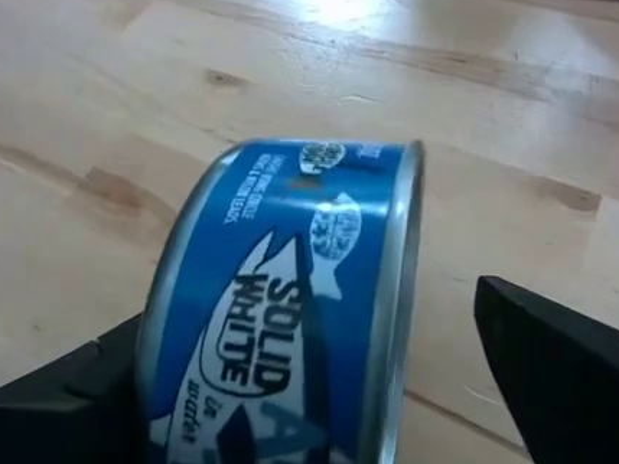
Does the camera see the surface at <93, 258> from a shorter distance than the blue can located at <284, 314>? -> no
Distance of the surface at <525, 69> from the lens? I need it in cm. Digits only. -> 18.3
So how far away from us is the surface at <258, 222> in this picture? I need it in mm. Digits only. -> 64
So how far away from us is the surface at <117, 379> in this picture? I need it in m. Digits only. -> 0.064
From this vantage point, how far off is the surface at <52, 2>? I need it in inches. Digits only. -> 9.9
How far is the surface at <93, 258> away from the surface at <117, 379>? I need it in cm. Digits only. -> 11.5
